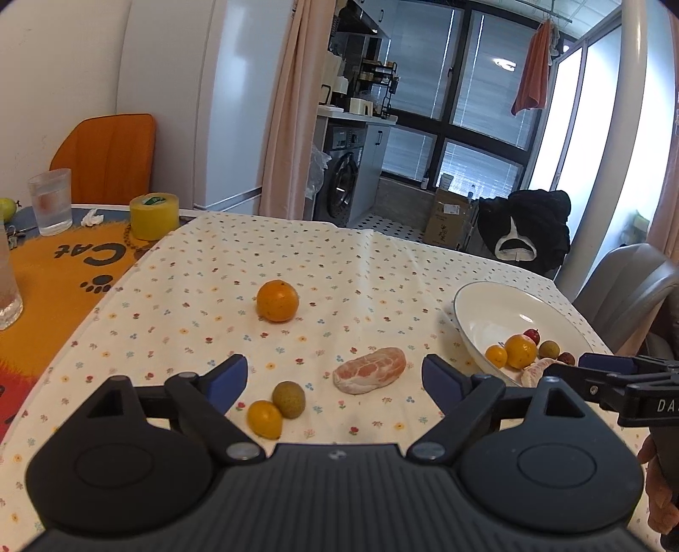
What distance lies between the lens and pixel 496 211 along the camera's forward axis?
3.743 feet

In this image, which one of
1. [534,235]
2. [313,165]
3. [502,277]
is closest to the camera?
[502,277]

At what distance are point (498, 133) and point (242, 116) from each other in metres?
2.294

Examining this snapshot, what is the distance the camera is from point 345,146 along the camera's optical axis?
5.652 feet

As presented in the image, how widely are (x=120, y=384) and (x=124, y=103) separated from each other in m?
1.237

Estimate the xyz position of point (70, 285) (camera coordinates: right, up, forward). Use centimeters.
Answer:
(-32.2, -0.3, 28.1)

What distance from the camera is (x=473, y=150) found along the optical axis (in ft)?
7.955

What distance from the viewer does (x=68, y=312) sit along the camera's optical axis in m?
0.248

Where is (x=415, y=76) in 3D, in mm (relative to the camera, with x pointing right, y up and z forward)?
(706, 1856, 2332)

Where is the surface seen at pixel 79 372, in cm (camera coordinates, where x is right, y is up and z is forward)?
(-21.5, -7.4, 19.1)

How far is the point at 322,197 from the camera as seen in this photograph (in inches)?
67.50

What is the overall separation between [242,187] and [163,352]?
0.939 meters

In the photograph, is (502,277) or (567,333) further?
(502,277)

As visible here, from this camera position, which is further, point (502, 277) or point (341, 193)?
point (341, 193)

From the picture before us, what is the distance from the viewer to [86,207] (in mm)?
466

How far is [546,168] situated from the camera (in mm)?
1802

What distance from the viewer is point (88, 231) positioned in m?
0.390

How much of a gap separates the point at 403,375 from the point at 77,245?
47.9 cm

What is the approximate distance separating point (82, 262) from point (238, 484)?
1.412ft

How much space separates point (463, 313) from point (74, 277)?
473 mm

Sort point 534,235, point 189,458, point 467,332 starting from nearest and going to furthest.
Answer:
point 189,458 → point 467,332 → point 534,235

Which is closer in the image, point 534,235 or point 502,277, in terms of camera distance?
point 502,277

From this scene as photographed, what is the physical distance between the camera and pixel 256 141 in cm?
102.9
